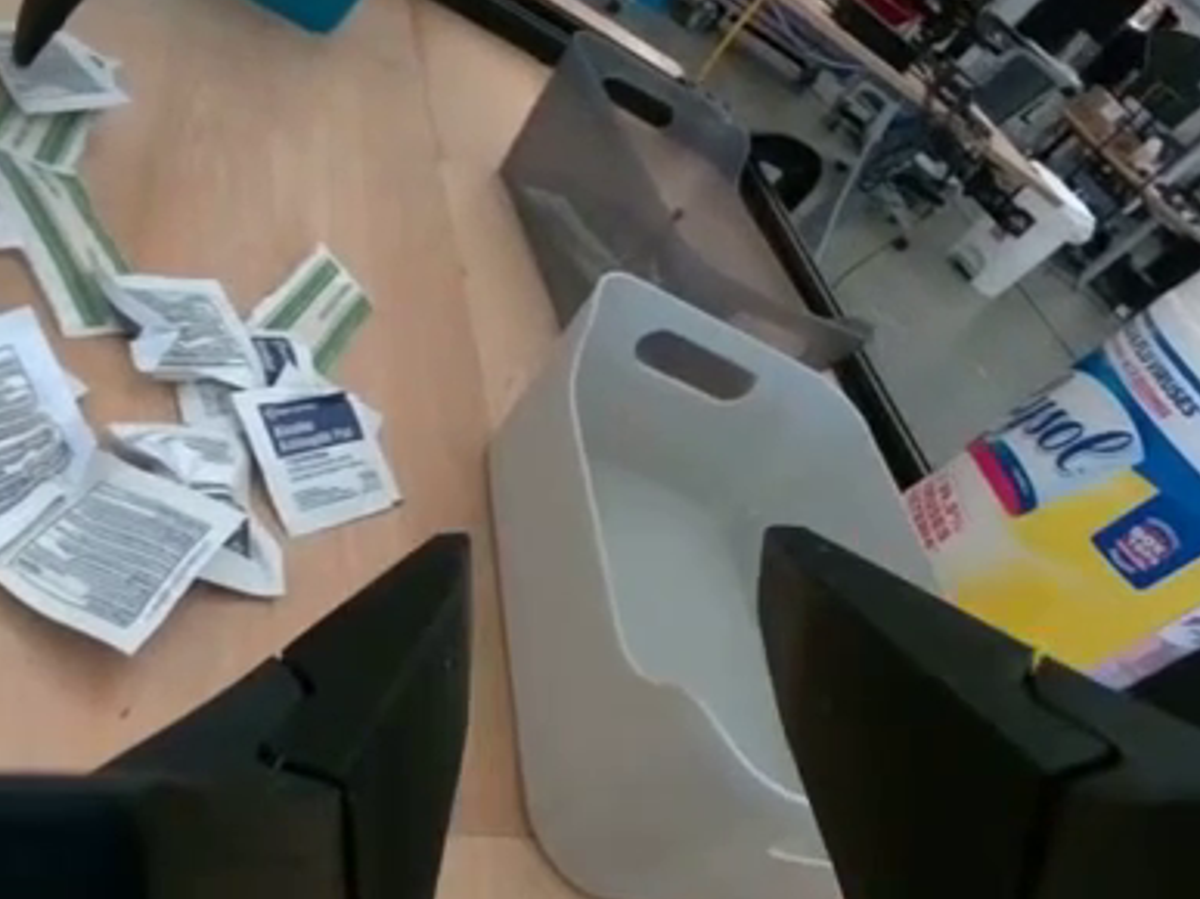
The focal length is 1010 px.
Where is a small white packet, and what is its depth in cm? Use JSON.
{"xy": [320, 463], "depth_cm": 32.1}
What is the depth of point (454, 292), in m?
0.448
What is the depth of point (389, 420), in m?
0.364
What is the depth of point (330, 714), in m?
0.065
